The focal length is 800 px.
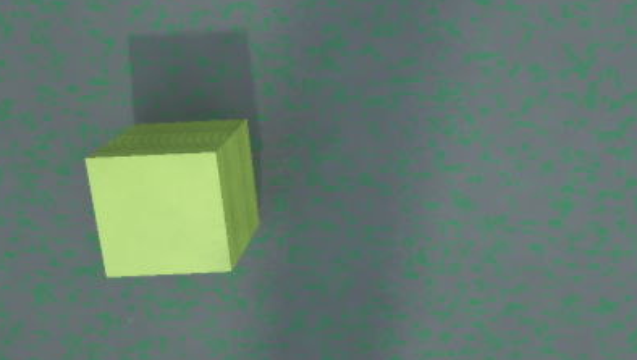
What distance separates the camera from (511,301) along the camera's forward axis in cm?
31.3

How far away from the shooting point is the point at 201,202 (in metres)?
0.272

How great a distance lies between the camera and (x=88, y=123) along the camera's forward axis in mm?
314

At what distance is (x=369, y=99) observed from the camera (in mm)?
295

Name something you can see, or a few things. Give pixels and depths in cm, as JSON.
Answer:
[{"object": "cube", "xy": [173, 197], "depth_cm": 27.3}]

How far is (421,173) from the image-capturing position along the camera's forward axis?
0.301 meters

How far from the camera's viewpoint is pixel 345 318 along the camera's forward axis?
326 millimetres

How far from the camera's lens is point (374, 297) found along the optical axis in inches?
12.63
